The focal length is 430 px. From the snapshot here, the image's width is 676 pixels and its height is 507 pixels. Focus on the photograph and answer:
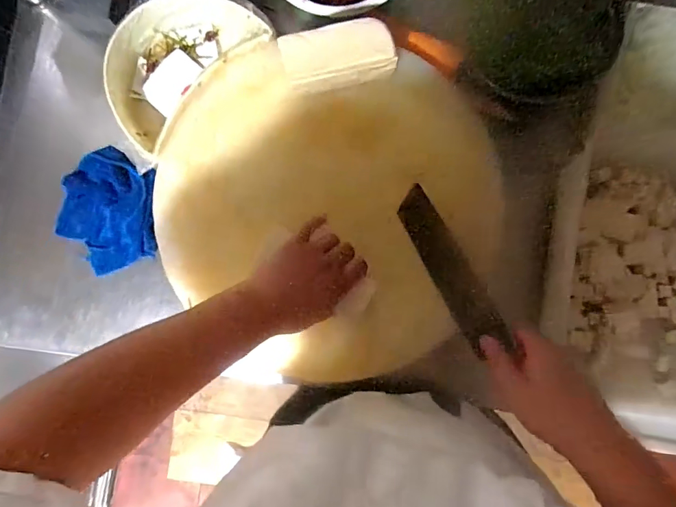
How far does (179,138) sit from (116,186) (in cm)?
12.9

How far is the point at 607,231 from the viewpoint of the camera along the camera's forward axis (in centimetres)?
59.7

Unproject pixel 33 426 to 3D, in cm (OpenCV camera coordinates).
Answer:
(-22.2, 12.6, 31.5)

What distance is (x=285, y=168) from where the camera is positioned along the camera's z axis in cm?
56.8

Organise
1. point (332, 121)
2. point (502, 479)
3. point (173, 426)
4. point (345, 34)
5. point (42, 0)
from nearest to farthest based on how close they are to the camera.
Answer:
point (502, 479) → point (345, 34) → point (332, 121) → point (42, 0) → point (173, 426)

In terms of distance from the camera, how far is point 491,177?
2.030 ft

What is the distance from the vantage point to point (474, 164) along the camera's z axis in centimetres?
61.6

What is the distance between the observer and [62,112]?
634 millimetres

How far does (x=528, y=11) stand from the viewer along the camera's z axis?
0.58 meters

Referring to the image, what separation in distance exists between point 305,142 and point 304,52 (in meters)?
0.11

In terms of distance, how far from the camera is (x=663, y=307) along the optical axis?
0.61m

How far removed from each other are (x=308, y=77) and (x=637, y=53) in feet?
1.57

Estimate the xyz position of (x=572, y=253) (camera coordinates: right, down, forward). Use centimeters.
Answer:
(33.3, 0.0, 61.4)

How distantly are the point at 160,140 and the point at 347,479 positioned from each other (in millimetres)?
475

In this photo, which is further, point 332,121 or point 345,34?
point 332,121

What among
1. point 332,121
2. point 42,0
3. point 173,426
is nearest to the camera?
point 332,121

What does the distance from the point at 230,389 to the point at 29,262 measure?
3.075 ft

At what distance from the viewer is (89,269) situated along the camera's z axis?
63.4cm

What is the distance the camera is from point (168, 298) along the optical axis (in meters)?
0.64

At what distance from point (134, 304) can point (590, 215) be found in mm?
669

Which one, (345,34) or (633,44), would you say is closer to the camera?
(345,34)

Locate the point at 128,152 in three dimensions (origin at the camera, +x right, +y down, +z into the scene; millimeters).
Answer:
(-291, -141, 601)

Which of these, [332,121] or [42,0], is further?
[42,0]
